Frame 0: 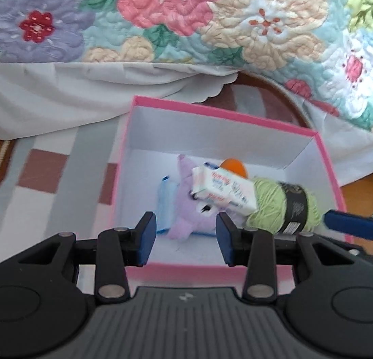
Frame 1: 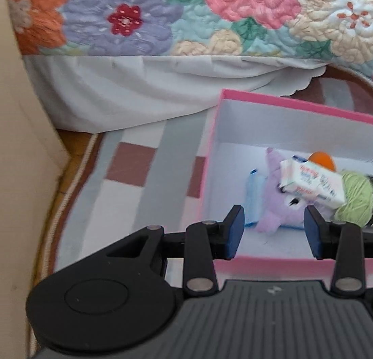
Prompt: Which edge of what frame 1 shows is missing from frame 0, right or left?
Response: left

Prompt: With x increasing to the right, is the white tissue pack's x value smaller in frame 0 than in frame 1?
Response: yes

